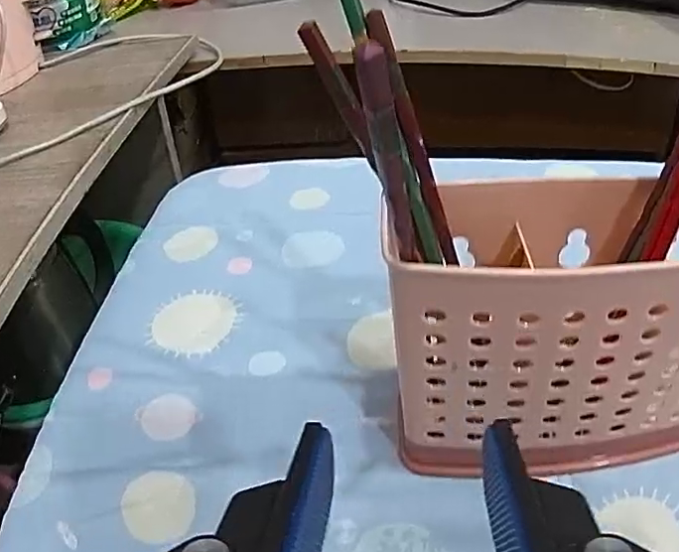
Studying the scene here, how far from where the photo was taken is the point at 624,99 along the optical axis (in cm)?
78.8

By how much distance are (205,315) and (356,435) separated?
0.492 ft

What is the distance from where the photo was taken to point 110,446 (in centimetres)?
35.0

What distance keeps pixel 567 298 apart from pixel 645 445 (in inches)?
5.43

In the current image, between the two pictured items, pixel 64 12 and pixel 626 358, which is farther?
pixel 64 12

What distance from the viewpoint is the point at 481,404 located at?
27.8 centimetres

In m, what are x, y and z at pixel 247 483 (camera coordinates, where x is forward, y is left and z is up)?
(0.324, 0.053, -0.114)

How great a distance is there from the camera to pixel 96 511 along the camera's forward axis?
31.5 centimetres

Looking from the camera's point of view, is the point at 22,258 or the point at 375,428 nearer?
the point at 375,428

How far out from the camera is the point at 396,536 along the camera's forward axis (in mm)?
292

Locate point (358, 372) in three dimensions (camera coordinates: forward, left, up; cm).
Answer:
(37.6, -1.2, -6.0)

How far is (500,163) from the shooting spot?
541mm

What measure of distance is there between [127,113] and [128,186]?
26.7 centimetres

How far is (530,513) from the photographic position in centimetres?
8.9

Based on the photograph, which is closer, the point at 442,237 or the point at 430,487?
the point at 442,237

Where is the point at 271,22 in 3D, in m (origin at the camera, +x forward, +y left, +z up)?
(0.789, 0.099, 0.348)

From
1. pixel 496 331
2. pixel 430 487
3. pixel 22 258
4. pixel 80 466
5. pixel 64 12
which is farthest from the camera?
pixel 64 12

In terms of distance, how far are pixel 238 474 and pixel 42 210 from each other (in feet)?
0.86

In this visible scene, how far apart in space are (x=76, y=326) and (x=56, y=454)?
35.6 centimetres

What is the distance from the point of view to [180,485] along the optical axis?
0.33 metres

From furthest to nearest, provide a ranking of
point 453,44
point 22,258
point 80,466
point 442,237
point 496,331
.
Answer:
point 453,44 → point 22,258 → point 80,466 → point 442,237 → point 496,331

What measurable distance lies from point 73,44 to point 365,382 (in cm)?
68.9

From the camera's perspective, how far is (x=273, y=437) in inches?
13.67
